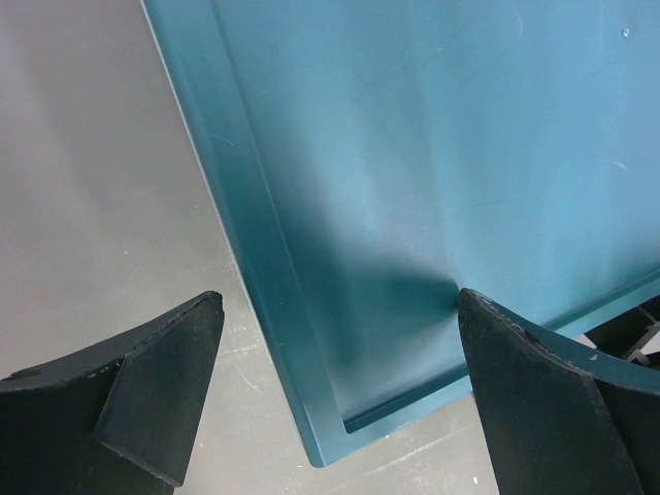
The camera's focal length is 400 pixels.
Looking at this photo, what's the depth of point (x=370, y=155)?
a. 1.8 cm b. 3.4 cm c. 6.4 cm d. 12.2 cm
d.
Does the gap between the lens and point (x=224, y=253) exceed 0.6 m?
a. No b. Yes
a.
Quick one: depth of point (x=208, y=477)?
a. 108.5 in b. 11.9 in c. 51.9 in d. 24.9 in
b.
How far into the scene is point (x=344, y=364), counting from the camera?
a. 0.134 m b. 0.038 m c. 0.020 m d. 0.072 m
a.
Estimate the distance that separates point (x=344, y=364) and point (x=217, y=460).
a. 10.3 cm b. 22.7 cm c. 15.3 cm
b.
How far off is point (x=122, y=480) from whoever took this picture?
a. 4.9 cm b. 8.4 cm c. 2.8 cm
b.
